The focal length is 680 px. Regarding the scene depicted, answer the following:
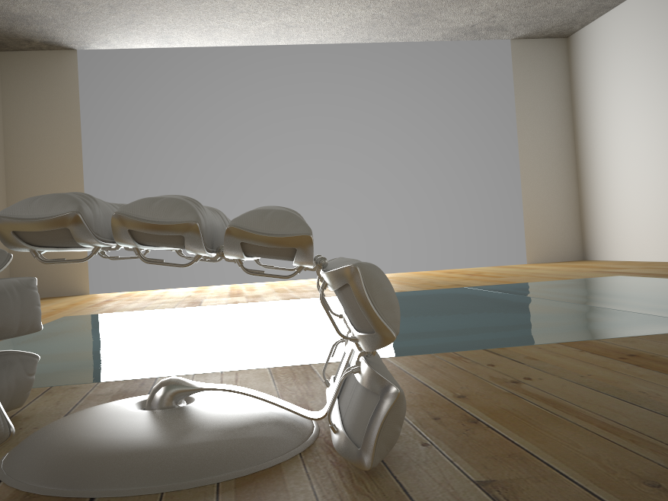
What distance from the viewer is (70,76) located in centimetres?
661

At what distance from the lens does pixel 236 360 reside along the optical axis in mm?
2044

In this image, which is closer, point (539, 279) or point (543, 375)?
point (543, 375)

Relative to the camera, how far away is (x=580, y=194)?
741 cm

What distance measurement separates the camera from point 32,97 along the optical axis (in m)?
6.55

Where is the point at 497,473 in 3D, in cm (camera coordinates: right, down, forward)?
(23, 31, 95)

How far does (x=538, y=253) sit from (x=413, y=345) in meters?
5.58

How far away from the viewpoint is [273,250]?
97 centimetres

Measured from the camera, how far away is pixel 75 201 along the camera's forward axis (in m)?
0.96

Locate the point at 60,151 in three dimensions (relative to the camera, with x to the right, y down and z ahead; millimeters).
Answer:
(-2712, -977, 6597)

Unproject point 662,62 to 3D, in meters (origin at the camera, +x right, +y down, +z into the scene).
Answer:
(2.85, -1.63, 5.88)

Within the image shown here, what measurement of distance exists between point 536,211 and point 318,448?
21.9 ft

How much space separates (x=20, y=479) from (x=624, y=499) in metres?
0.84

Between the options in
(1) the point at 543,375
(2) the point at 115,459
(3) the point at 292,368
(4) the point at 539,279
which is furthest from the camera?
(4) the point at 539,279

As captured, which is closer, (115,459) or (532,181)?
(115,459)

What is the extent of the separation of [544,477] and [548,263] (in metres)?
6.65

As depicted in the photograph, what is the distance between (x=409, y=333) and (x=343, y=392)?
4.10 ft

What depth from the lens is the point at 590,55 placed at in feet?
22.9

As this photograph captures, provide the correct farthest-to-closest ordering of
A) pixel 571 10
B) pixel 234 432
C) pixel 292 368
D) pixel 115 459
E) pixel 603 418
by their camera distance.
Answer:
pixel 571 10 → pixel 292 368 → pixel 603 418 → pixel 234 432 → pixel 115 459

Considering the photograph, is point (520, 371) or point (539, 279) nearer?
point (520, 371)

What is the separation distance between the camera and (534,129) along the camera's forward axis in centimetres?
735

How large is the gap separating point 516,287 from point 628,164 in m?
3.03

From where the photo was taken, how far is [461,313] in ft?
9.69
